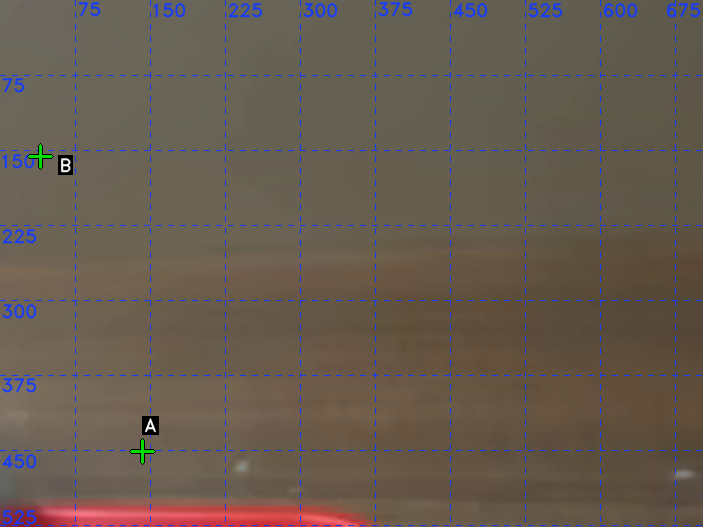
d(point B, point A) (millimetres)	227
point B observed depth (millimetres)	629
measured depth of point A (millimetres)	471
